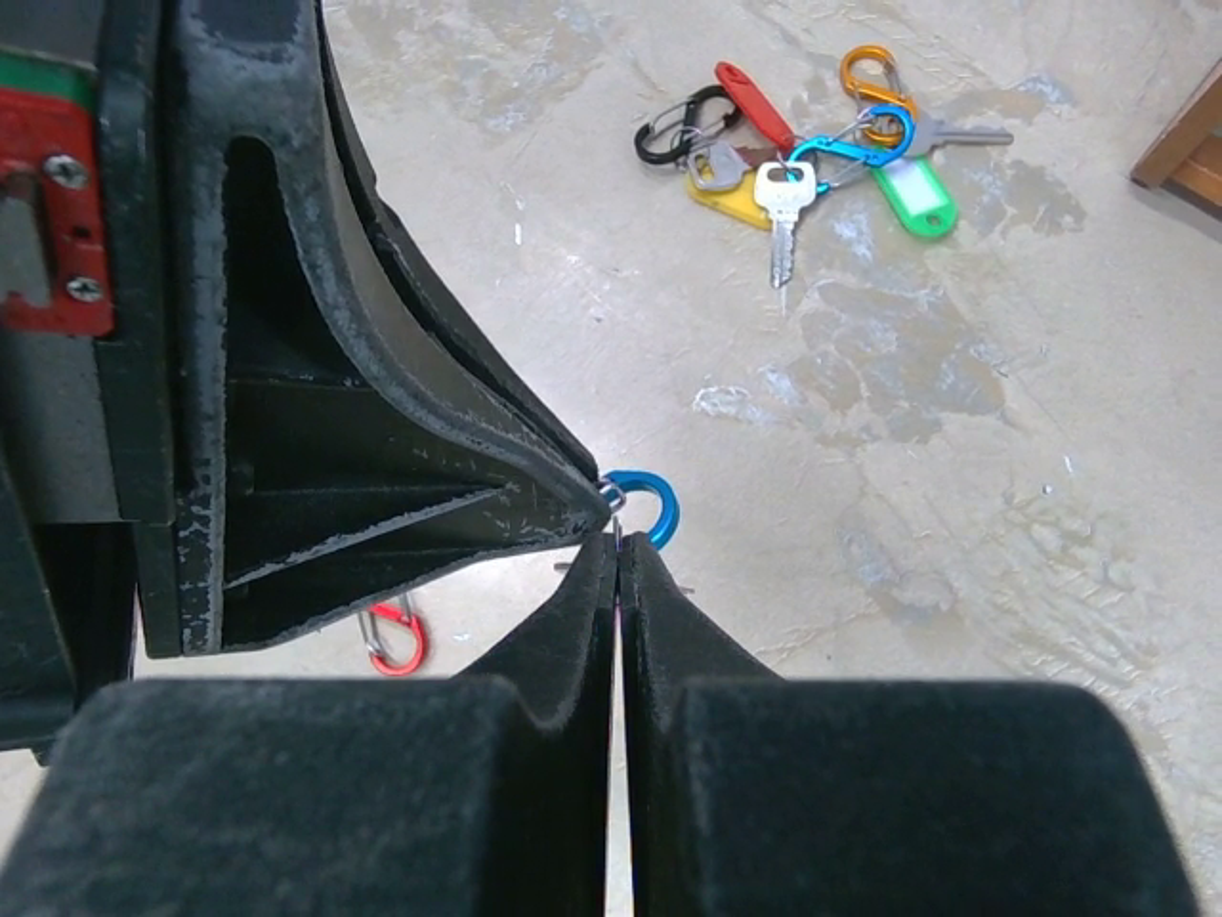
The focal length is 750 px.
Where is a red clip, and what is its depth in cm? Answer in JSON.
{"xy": [745, 94], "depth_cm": 30.8}
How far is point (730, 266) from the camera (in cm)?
30.5
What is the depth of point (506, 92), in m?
0.335
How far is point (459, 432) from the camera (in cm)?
10.8
